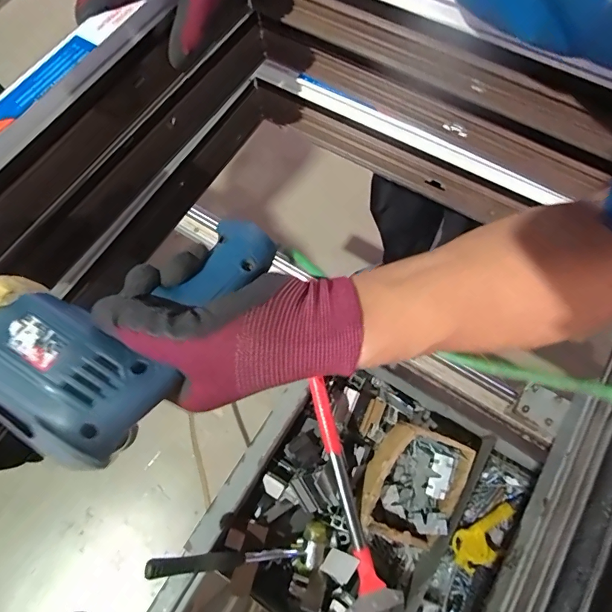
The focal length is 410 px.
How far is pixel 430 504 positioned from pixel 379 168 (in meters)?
0.538

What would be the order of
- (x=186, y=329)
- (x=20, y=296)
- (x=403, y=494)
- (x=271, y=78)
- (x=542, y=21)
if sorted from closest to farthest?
1. (x=186, y=329)
2. (x=20, y=296)
3. (x=542, y=21)
4. (x=271, y=78)
5. (x=403, y=494)

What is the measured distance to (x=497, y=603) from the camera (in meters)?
0.441

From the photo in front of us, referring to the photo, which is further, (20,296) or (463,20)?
(463,20)

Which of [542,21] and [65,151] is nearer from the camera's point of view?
[542,21]

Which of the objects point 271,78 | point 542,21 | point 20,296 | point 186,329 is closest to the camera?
point 186,329

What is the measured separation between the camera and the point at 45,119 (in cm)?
33.8

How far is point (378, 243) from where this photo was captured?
4.778 feet

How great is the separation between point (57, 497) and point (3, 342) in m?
1.258

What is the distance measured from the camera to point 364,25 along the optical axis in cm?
43.2

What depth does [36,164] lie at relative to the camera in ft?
1.163

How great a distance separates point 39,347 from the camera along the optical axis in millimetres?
229

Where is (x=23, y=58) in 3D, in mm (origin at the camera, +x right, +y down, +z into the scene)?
(-1423, -1247, 2087)

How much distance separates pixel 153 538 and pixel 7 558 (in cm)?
40.4

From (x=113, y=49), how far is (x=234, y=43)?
180mm

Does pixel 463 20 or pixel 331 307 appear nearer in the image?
pixel 331 307

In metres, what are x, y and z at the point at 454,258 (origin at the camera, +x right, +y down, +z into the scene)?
(0.099, -0.032, 0.274)

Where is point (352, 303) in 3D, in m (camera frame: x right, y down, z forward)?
(0.029, -0.002, 0.254)

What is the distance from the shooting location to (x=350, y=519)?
2.077 feet

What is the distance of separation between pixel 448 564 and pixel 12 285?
29.37 inches

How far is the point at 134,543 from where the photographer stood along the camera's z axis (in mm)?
1182

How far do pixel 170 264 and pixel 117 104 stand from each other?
0.238 metres

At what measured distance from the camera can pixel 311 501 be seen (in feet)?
2.258
